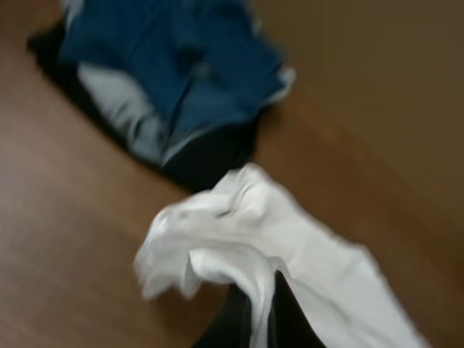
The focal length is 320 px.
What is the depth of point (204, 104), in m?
0.39
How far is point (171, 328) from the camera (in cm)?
35.0
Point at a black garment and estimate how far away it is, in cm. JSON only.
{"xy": [217, 153], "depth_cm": 41.6}
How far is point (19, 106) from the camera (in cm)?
35.7
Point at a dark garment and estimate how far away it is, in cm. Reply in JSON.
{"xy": [186, 44], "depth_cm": 36.4}
